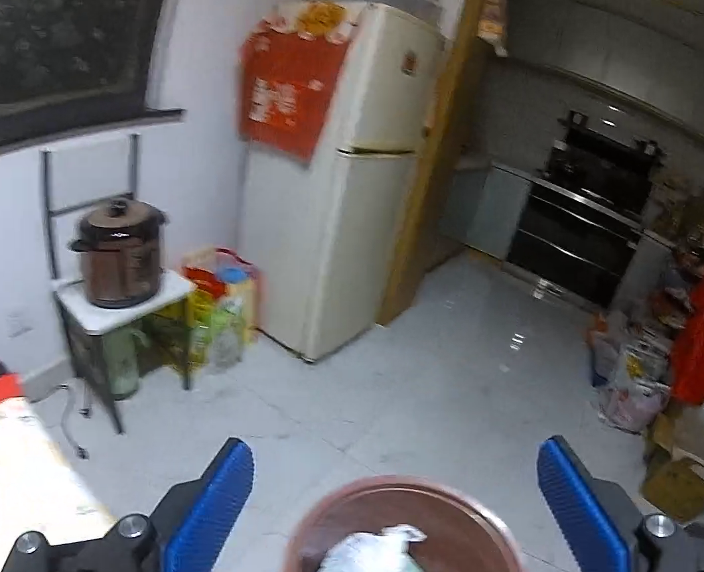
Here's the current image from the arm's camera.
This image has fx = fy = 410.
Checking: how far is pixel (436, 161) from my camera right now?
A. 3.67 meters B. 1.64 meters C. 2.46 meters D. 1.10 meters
B.
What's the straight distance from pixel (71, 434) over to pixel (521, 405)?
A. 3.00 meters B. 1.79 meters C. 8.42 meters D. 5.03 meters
B.
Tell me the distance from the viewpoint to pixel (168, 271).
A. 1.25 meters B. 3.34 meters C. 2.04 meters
A.
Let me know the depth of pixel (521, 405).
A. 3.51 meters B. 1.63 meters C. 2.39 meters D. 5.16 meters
B.
